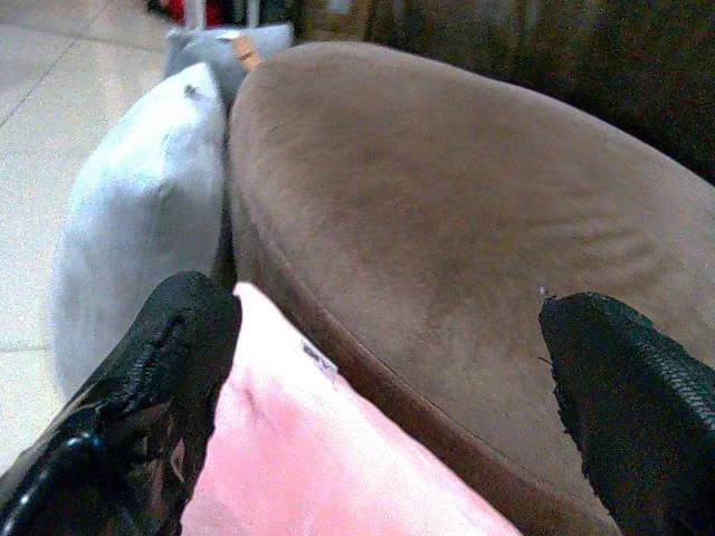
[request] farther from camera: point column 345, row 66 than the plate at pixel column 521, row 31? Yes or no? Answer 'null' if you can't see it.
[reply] null
[request] Give me the depth of point column 425, row 496.
[reply] 0.20 m
[request] Where in the image can you see a pink pillow? Answer 'null' if you can't see it.
[reply] column 301, row 468
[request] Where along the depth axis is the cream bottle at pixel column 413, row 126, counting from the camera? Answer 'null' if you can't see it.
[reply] null
